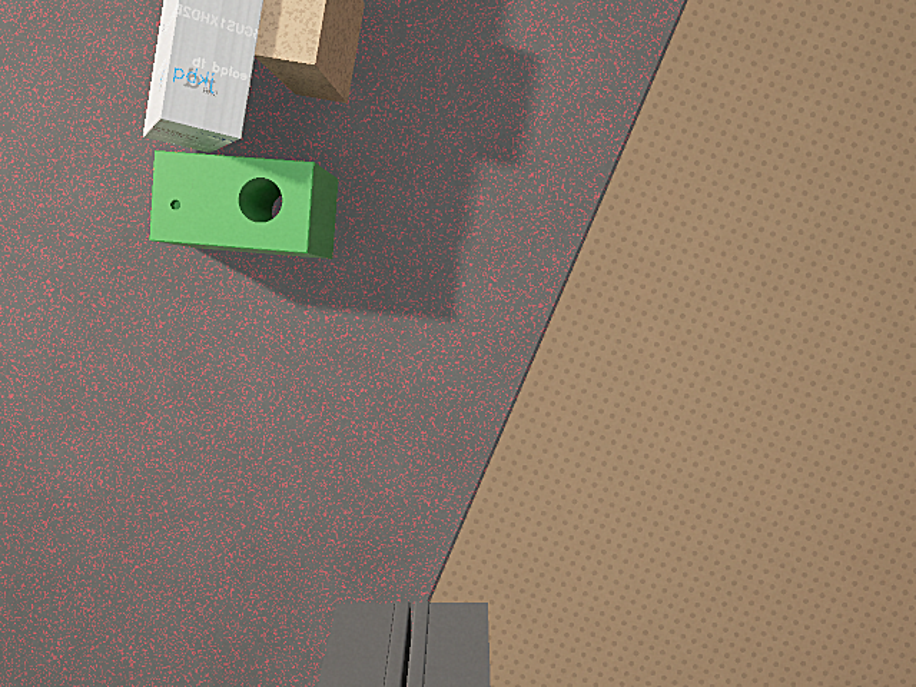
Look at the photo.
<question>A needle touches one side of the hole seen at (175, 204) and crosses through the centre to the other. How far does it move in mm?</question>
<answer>roughly 6 mm</answer>
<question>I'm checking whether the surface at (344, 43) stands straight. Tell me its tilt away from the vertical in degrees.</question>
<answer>roughly 0°</answer>
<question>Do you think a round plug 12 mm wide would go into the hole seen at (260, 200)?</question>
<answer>yes</answer>
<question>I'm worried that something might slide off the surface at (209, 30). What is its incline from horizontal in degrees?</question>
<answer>roughly 32°</answer>
